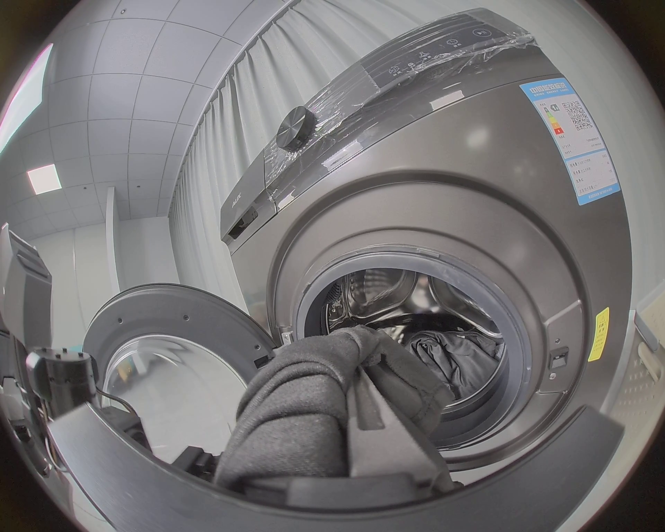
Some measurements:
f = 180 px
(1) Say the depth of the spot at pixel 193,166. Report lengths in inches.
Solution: The range from the camera to the spot at pixel 193,166 is 73.9 inches.
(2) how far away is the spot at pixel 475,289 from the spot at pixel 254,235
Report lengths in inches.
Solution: The vector from the spot at pixel 254,235 to the spot at pixel 475,289 has a length of 12.5 inches.
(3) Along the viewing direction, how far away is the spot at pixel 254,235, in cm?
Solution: The distance from the camera to the spot at pixel 254,235 is 29.9 centimeters.
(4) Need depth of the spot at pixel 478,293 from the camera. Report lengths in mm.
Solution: From the lens, the spot at pixel 478,293 is about 131 millimeters away.
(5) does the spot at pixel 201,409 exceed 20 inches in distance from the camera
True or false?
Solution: false
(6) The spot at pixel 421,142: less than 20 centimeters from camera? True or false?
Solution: true
